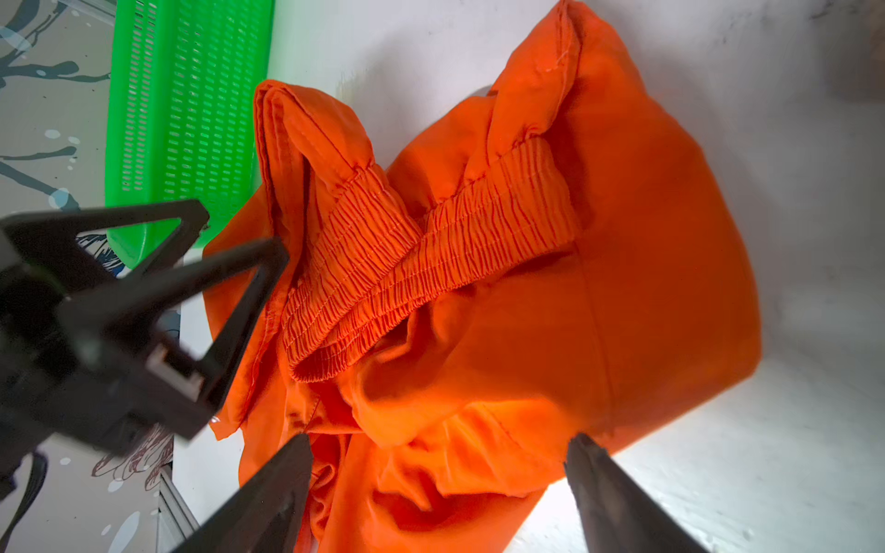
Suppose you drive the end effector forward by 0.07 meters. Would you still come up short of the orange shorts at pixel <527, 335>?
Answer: No.
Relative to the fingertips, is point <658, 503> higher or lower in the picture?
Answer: In the picture, point <658, 503> appears lower than the fingertips.
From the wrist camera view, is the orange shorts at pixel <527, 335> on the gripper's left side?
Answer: No.
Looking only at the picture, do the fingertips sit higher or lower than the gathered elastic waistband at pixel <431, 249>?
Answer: In the picture, the fingertips appear lower than the gathered elastic waistband at pixel <431, 249>.
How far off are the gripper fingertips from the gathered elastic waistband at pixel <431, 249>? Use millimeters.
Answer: It measures 99 millimeters.
